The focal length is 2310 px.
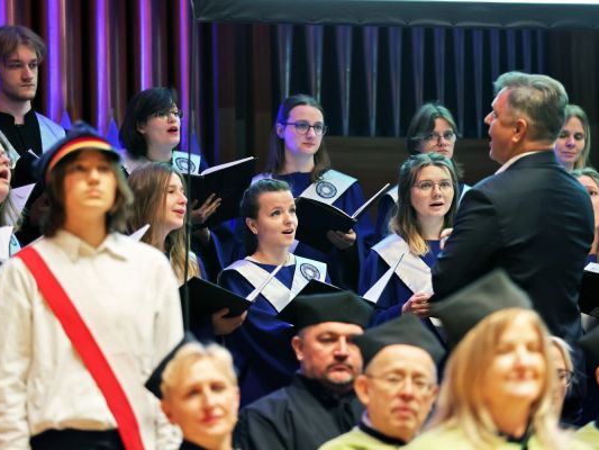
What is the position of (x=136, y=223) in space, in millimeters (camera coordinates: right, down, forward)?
(-720, -7, 10187)

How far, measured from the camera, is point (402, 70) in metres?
15.7

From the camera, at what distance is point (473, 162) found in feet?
51.7

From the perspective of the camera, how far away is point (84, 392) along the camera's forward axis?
693 centimetres

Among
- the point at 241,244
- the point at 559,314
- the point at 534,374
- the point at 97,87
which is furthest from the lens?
the point at 97,87

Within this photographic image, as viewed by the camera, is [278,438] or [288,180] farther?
[288,180]

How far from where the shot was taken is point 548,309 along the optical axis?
842 cm

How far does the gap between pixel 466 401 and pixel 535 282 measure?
6.50ft

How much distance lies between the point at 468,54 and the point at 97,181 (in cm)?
884

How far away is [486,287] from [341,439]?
752mm

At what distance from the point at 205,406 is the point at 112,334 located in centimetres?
45

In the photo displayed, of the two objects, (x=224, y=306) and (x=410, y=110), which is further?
(x=410, y=110)

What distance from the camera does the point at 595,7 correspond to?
36.9ft

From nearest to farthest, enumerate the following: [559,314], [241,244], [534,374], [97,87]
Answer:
1. [534,374]
2. [559,314]
3. [241,244]
4. [97,87]

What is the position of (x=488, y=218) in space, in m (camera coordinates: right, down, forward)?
(0.69, -0.02, 8.41)

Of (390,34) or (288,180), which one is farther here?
(390,34)

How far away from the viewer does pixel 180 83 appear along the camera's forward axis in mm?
14549

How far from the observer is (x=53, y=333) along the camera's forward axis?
7.01 metres

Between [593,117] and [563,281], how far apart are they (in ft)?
24.7

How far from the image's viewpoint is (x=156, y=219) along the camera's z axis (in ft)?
33.3

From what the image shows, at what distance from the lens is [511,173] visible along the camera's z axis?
8.60 m

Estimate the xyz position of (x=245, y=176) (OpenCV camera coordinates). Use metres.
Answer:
(-0.26, -0.24, 11.10)

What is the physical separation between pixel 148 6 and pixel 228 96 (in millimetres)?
938
